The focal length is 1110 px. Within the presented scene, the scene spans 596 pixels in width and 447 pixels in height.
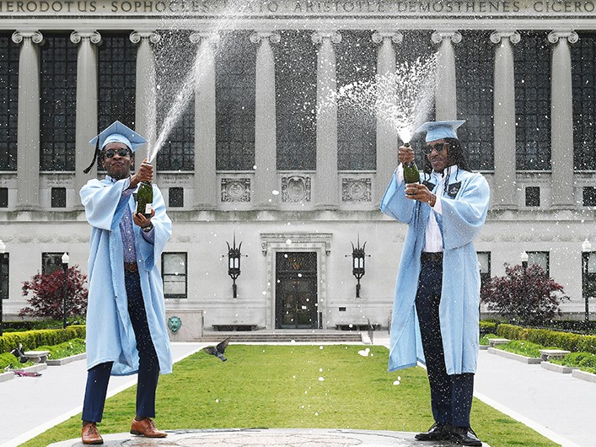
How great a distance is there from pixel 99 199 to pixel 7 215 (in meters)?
58.7

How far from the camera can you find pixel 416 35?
6749cm

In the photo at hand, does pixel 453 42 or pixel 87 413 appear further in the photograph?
pixel 453 42

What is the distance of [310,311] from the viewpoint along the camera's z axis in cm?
6600

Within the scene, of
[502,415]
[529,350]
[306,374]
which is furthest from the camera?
[529,350]

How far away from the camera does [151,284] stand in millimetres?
10547

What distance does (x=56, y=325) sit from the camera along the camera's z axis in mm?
52188

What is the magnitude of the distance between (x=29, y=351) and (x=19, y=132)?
1260 inches

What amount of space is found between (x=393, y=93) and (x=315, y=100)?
472cm

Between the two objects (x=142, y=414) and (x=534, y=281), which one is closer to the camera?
(x=142, y=414)

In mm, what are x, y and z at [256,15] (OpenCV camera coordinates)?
(-2471, -12439, 66755)

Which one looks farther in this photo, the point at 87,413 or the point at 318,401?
the point at 318,401

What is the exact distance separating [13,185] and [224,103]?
550 inches

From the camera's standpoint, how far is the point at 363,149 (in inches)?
2716

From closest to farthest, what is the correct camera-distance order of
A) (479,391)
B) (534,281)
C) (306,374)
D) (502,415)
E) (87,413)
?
(87,413), (502,415), (479,391), (306,374), (534,281)

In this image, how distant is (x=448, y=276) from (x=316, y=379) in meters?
17.9

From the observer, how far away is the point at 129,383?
2709cm

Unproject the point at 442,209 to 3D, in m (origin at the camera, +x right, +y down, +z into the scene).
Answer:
(1.27, -0.12, 9.80)

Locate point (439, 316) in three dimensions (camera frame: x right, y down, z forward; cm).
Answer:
(126, 83, 992)

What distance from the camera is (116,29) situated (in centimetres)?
6775

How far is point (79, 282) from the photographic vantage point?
192 ft

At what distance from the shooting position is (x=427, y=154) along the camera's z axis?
1081 cm

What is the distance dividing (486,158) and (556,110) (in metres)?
5.14
